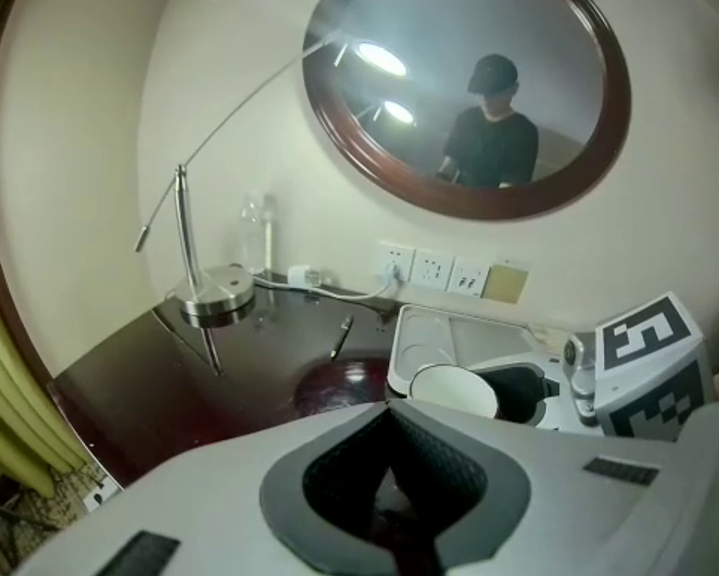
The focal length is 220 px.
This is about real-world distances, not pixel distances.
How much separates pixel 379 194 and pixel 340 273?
0.750 ft

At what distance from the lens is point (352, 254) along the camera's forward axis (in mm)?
575

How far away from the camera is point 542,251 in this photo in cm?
44.2

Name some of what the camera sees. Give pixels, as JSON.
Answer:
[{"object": "cup", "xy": [452, 391]}]

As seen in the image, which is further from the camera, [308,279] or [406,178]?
[308,279]

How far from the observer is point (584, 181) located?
333 mm

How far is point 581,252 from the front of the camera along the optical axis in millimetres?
410

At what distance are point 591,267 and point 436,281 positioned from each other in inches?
17.17

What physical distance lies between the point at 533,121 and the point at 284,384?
0.70 meters

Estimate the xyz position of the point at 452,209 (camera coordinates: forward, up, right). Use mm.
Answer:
(449, 173, 201)

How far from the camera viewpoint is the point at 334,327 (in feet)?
1.48

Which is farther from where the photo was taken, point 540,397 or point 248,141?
point 248,141

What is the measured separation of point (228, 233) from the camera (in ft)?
2.13

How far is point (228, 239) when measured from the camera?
2.154 feet

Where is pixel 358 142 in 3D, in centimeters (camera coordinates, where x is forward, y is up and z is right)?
(44.5, 31.9, -0.8)

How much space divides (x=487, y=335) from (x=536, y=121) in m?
0.49

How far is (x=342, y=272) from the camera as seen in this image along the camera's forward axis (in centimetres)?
60.3

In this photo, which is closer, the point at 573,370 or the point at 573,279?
the point at 573,370
